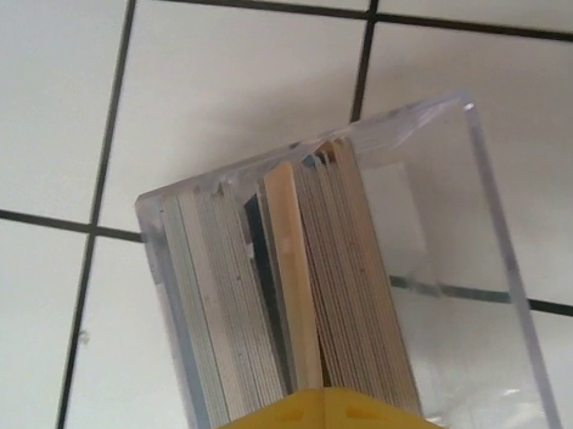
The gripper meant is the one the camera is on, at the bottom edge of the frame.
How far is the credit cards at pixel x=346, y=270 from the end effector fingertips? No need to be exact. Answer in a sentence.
Measured from the fingertips, the credit cards at pixel x=346, y=270 is 3 cm away.
